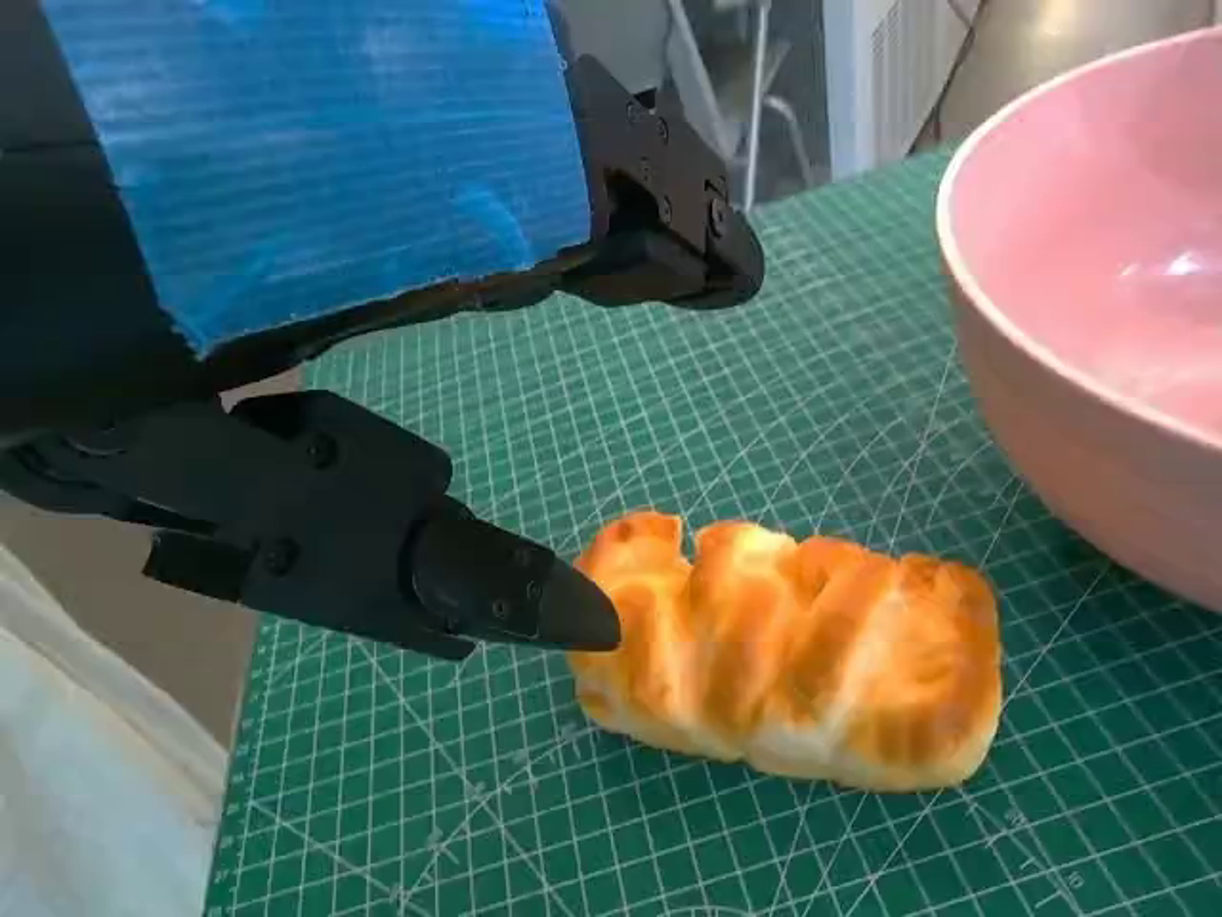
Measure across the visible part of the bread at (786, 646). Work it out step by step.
True size ≈ 6.0 cm
Edges: (763, 770), (806, 541)
Size in pixels = √((806 − 763)² + (770 − 541)²) = 233 px
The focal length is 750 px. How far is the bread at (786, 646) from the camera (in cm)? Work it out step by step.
Depth = focal length × true size / size in pixels = 750 × 6.0 / 233 = 19.3 cm
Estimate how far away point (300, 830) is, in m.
0.22
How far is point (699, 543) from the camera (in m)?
0.21
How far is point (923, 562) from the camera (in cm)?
19.2
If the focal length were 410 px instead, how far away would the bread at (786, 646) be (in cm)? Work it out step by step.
Depth = focal length × true size / size in pixels = 410 × 6.0 / 233 = 10.6 cm
